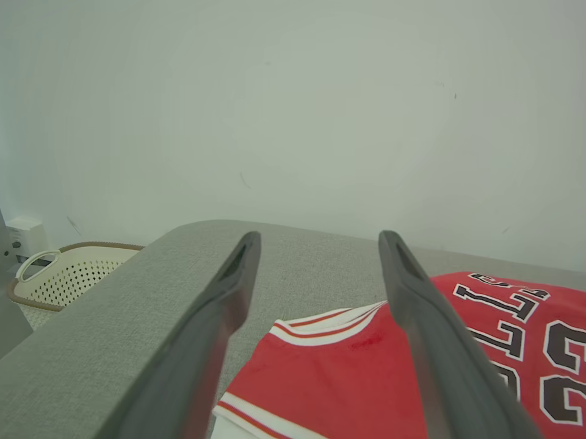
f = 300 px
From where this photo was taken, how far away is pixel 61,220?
Approximately 75.4 centimetres.
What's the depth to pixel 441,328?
Approximately 6.7 centimetres.
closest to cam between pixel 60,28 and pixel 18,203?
Pixel 60,28.
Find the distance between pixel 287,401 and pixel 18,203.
Approximately 90.0 centimetres.
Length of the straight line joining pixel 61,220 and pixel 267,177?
Approximately 54.1 centimetres.
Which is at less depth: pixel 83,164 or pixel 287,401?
Pixel 287,401.
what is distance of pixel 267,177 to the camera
Approximately 62.2 centimetres.
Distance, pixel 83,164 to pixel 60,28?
Approximately 26.7 centimetres.
